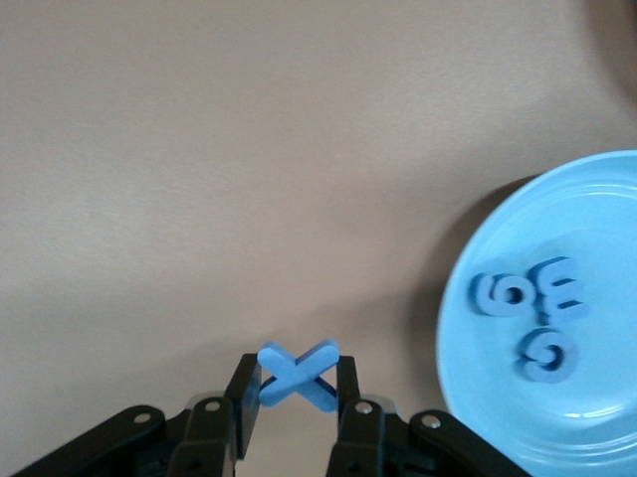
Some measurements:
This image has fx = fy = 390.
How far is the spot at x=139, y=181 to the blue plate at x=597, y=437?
31.0cm
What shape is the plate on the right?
Round.
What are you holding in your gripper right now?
A blue X-shaped piece.
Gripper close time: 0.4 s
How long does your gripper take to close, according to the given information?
0.4 s
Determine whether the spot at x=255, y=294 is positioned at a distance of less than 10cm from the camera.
nope
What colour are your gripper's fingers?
Your gripper's fingers are black.
